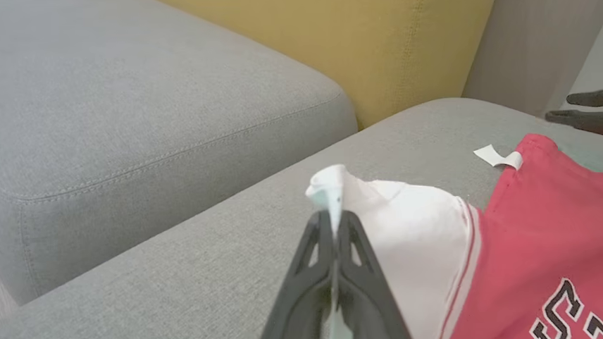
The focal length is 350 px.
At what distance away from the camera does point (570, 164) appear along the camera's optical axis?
34.4 cm

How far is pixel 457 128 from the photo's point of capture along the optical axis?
45.4cm

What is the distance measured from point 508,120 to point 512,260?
13.25 inches

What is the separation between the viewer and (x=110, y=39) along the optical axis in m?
0.682

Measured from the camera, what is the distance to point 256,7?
33.20 inches

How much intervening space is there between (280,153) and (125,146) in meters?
0.208

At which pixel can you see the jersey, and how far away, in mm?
(551, 243), 242 mm

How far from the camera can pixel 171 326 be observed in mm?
210

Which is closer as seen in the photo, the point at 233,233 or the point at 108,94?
the point at 233,233

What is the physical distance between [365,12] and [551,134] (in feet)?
1.212

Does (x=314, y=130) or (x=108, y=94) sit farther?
(x=314, y=130)

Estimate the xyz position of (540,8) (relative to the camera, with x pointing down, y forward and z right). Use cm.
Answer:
(-33.3, 67.8, 49.2)

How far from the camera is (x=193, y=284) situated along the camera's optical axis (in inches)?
9.39

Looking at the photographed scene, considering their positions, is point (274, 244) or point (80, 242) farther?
point (80, 242)

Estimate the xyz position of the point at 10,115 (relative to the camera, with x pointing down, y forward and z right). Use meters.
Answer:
(-0.069, 0.469, -0.373)

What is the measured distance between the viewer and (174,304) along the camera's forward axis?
0.737 ft

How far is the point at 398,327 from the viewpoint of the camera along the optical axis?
0.064 metres

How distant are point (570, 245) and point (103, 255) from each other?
465 millimetres
